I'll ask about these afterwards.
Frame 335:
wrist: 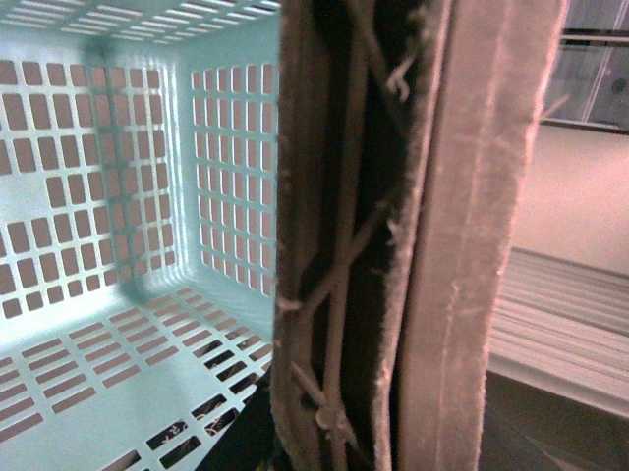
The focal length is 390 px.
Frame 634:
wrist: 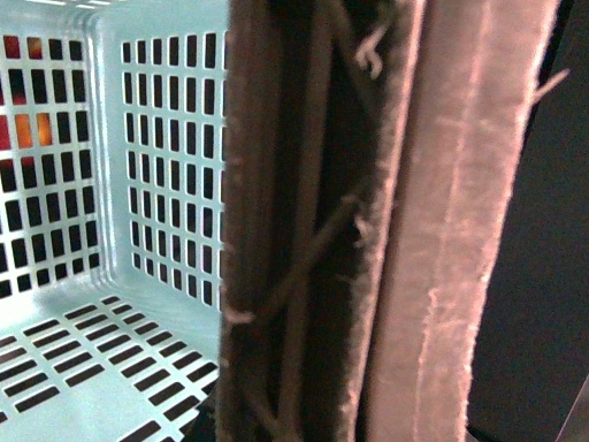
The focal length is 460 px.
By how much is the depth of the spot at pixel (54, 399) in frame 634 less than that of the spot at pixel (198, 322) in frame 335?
6.8 cm
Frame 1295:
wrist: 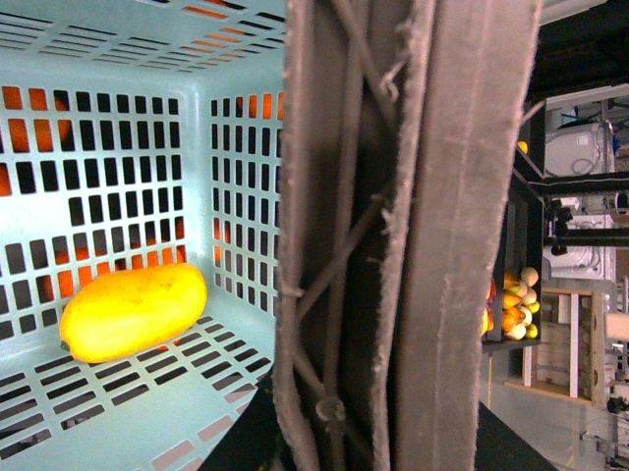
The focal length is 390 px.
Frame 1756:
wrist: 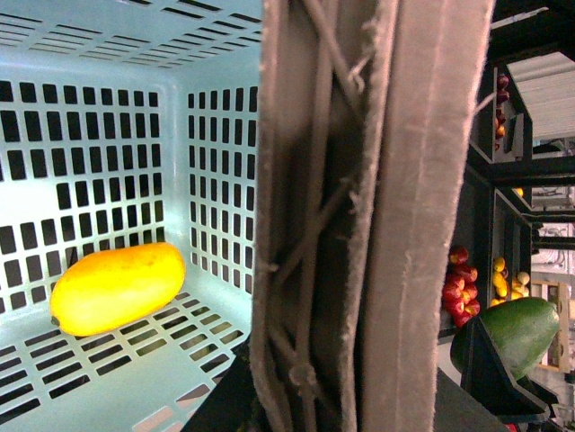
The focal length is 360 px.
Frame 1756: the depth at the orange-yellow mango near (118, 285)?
27.7 cm
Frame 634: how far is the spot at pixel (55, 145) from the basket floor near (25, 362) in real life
14.7 cm
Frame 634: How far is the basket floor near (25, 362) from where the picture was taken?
28.0 cm
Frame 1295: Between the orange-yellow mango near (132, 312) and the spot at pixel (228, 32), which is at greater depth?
the orange-yellow mango near (132, 312)
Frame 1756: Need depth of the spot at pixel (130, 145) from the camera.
30.7 cm
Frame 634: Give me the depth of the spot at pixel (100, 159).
33.9 cm
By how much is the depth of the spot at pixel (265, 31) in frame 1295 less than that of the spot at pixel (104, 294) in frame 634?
14.9 cm
